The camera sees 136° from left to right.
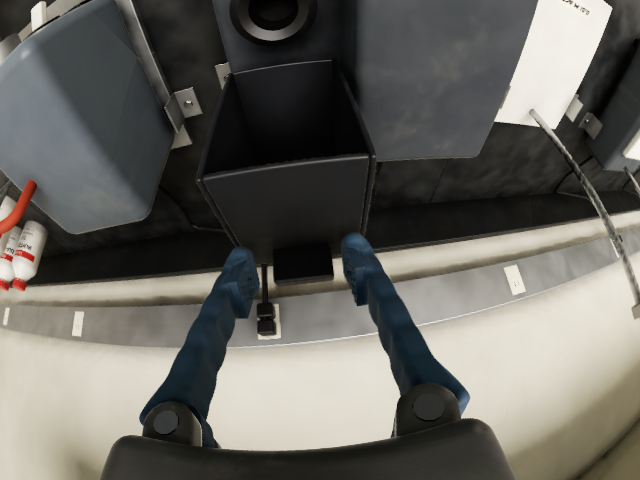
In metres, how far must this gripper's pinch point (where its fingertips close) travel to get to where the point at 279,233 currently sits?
0.024

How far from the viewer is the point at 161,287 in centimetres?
47.9

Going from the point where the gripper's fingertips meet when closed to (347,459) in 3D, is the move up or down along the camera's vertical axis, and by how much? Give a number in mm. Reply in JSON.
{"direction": "down", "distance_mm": 30}

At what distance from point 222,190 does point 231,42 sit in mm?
147

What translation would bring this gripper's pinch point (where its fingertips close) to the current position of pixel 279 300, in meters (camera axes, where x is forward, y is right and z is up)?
(0.250, -0.052, -0.082)

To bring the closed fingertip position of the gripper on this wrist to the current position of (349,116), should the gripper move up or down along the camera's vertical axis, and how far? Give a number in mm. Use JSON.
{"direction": "up", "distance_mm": 97}

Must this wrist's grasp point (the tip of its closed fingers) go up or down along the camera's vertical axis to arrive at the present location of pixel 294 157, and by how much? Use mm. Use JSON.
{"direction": "up", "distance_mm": 101}

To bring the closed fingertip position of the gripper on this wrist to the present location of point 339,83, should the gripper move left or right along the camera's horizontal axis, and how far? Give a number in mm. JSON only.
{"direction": "right", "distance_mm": 28}

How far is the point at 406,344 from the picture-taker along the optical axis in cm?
8.7

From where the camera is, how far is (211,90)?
0.268 metres

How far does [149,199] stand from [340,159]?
20.7 centimetres

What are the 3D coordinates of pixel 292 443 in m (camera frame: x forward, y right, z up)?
(0.339, -0.043, -0.319)

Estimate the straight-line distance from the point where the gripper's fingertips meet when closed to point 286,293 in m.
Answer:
0.304

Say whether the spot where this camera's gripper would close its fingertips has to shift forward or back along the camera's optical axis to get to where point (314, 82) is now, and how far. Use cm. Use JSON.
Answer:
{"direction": "forward", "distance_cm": 3.5}

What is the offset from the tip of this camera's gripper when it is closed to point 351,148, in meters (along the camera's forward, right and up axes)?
(0.002, 0.035, 0.078)

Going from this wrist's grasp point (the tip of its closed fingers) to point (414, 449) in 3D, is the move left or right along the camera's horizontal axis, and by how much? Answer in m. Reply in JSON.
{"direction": "right", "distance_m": 0.033}

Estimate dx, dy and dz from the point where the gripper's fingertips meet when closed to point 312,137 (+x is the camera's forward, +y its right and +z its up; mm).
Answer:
(90, 6, 121)

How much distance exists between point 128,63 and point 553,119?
0.602m

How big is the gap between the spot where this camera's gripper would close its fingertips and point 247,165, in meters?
0.115

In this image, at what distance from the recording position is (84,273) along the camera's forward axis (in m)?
0.478
